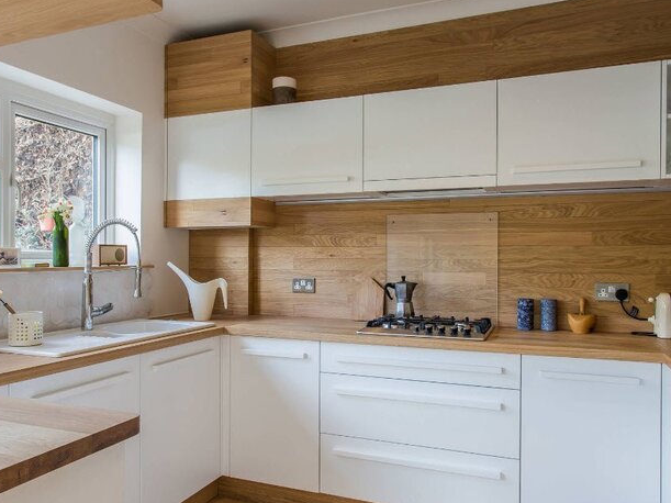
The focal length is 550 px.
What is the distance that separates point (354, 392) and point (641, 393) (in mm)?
1128

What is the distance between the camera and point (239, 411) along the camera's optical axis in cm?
264

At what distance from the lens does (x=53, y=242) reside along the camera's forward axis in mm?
2540

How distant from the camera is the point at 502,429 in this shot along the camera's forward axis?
2.23 m

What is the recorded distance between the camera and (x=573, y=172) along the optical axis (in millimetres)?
2381

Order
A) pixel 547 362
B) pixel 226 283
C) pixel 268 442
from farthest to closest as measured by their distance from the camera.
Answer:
1. pixel 226 283
2. pixel 268 442
3. pixel 547 362

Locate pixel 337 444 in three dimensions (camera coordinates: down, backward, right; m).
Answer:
(0.89, -2.49, 0.01)

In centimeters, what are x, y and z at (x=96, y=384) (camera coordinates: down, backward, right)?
(48, -194, -87)

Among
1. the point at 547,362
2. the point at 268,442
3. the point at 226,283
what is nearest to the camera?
the point at 547,362

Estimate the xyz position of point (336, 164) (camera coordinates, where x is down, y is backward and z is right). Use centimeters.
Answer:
(-44, -275, 0)

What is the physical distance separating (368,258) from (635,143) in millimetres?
1355

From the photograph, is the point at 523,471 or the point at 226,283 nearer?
the point at 523,471

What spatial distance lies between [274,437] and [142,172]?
1.58 meters

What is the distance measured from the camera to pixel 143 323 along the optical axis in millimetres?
2839

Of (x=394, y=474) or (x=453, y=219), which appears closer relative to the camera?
(x=394, y=474)

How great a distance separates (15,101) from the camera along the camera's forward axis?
251 centimetres

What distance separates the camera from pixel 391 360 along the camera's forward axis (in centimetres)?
239

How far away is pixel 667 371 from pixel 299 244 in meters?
1.87

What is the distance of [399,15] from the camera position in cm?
292

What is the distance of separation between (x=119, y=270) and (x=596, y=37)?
8.57ft

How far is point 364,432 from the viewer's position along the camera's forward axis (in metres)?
2.44

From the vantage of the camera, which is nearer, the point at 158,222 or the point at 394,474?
the point at 394,474

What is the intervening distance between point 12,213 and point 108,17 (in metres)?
1.50
